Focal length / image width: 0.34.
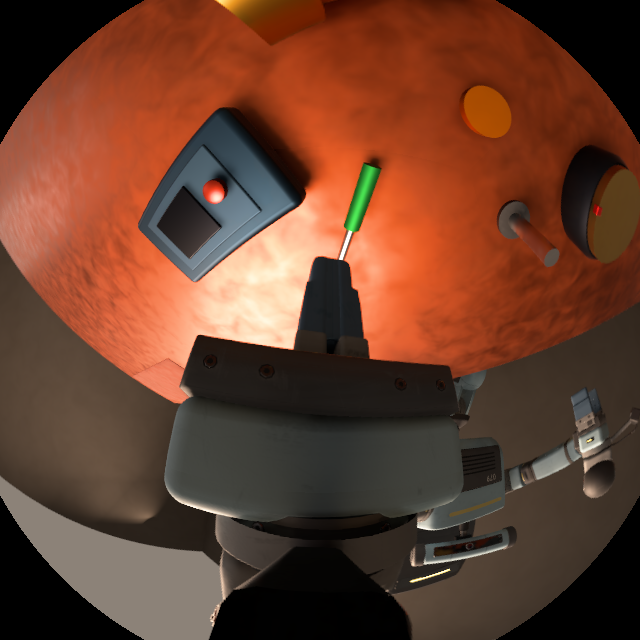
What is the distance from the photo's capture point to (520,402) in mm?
1251

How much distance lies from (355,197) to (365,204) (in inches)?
0.51

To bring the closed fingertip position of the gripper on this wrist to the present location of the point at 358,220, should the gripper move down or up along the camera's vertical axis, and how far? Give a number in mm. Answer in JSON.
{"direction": "up", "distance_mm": 88}

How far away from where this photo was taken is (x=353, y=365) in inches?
2.72

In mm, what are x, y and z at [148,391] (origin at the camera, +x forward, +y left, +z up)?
(2264, 2353, -981)

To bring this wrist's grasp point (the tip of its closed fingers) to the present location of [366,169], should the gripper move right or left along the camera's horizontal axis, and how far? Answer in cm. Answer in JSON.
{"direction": "right", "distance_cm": 4.3}

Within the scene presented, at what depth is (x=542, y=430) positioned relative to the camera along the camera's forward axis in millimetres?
969

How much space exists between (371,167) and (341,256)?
0.12 m

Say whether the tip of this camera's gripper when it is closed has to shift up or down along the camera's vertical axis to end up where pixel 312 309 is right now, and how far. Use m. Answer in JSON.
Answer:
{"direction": "down", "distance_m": 0.018}

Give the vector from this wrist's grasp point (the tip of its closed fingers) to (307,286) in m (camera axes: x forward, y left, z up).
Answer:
(-0.032, 0.009, -0.007)

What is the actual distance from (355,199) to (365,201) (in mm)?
11

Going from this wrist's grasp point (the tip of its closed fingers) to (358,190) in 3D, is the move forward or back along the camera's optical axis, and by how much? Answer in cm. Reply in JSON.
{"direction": "forward", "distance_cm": 6.9}

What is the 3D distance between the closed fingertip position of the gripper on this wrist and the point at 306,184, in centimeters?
15.9

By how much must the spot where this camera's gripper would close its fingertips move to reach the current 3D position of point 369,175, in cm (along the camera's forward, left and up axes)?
(5.2, -4.6, 12.1)

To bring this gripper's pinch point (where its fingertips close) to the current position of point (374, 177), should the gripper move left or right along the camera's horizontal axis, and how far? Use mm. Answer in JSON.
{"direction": "right", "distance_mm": 51}

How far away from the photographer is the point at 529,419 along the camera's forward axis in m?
1.11

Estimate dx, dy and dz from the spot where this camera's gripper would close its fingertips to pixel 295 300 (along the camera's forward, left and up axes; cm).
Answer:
(23.5, 4.4, 1.0)

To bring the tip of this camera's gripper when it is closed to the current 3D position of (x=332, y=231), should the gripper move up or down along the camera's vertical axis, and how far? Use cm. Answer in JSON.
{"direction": "up", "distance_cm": 8.9}

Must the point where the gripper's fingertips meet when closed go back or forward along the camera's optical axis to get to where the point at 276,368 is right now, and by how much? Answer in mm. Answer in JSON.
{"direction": "back", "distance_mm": 66}

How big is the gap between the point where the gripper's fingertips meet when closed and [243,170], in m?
0.15
